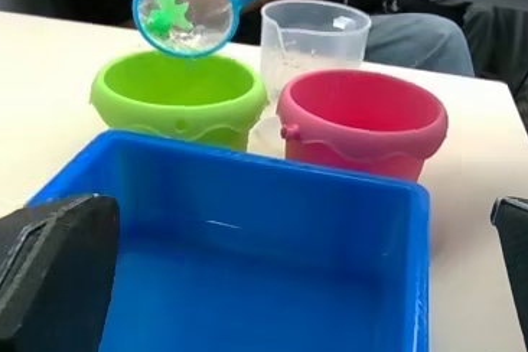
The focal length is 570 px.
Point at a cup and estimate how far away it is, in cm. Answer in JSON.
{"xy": [195, 88], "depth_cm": 41.5}
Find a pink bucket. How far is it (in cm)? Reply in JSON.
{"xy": [397, 136], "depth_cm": 33.7}
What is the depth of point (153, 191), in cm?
34.5
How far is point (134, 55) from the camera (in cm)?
39.8
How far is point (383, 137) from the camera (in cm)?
33.5
